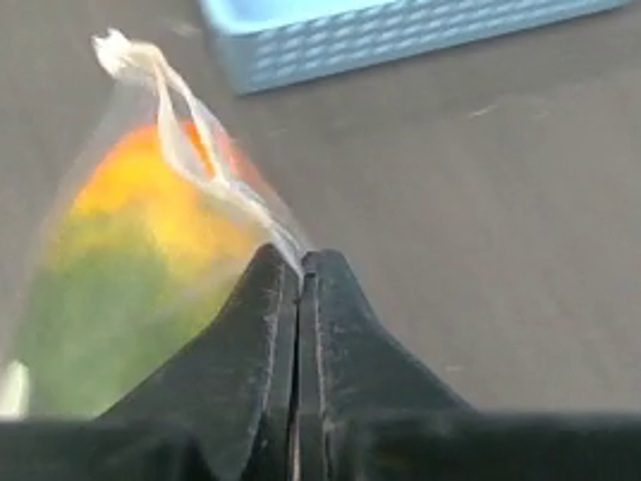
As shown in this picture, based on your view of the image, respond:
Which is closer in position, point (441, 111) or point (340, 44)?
point (340, 44)

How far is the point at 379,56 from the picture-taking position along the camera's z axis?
1.809ft

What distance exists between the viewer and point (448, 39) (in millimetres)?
561

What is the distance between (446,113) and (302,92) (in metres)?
0.087

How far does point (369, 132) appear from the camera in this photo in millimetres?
550

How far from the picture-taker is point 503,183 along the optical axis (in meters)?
0.548

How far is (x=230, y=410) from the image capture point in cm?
8.4

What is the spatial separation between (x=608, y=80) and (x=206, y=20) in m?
0.253

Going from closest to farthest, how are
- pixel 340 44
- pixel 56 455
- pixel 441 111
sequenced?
pixel 56 455
pixel 340 44
pixel 441 111

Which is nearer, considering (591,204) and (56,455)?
(56,455)

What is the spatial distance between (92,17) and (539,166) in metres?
0.282

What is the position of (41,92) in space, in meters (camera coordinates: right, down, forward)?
(-0.160, -0.086, 0.534)

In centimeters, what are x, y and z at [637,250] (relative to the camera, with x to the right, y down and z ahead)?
(18.2, 0.5, 54.3)

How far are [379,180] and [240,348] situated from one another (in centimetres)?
44.2

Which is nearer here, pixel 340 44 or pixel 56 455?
pixel 56 455

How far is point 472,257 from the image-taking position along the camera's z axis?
52.9 centimetres

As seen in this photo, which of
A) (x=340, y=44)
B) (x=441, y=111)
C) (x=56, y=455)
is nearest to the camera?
(x=56, y=455)

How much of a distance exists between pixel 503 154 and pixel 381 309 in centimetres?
12.4

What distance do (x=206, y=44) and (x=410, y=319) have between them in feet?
0.668

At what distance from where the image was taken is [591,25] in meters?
0.598

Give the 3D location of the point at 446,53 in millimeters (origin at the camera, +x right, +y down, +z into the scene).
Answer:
(78, -116, 576)

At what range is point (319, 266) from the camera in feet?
0.442

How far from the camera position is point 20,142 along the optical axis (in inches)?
20.50
